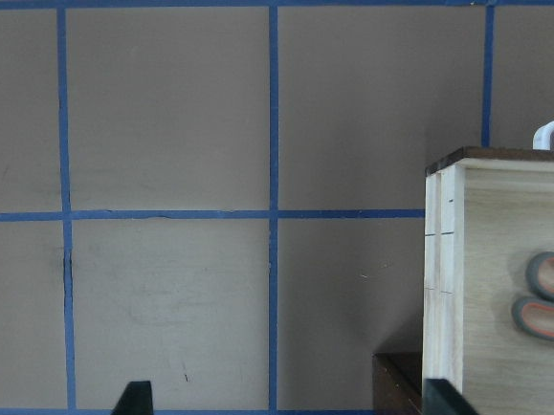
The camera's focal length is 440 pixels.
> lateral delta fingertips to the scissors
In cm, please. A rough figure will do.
24 cm right.
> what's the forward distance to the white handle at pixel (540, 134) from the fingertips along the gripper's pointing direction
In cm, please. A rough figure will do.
23 cm.
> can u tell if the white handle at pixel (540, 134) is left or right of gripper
Right.
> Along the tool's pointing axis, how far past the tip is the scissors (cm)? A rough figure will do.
23 cm.
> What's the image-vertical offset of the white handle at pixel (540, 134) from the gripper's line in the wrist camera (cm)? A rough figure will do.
12 cm up.
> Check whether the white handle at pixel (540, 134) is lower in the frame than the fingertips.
No.
